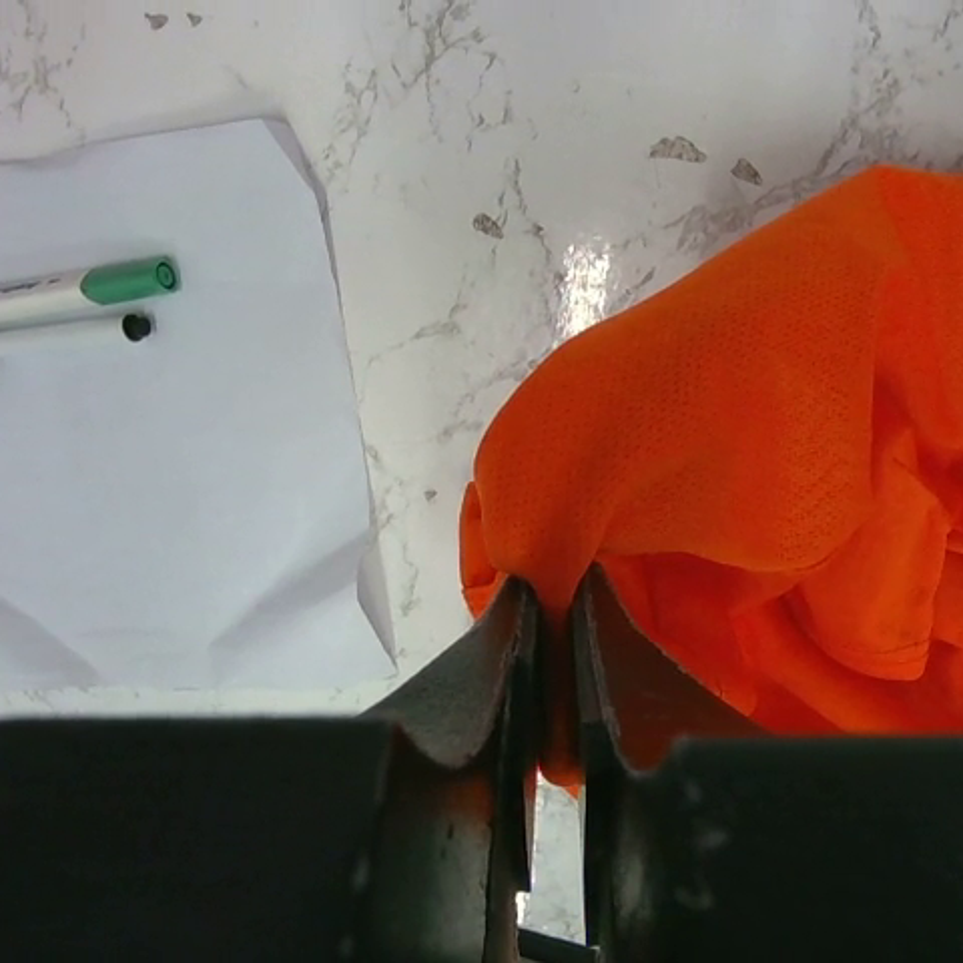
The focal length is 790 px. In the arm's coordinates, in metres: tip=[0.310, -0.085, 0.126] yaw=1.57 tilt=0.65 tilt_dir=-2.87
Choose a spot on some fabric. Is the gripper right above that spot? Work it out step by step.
Fabric: pixel (889, 376)
Spot straight below the gripper: (556, 582)
Error right in the image ≈ 0.071 m
Error up in the image ≈ 0.031 m
Image right, in the arm's axes = (cos(yaw), sin(yaw)) = (cos(1.57), sin(1.57)) = (0.001, 1.000)
Image up, in the arm's axes = (-sin(yaw), cos(yaw)) = (-1.000, 0.001)
Move = error right * image right + error up * image up = 0.071 * (0.001, 1.000) + 0.031 * (-1.000, 0.001) = (-0.031, 0.071) m
Goal = tip + move = (0.310, -0.085) + (-0.031, 0.071) = (0.279, -0.014) m
Length of the move = sqrt((-0.031)^2 + 0.071^2) = 0.077 m
Lined up (within 0.02 m)? 0.077 >= 0.02, so no
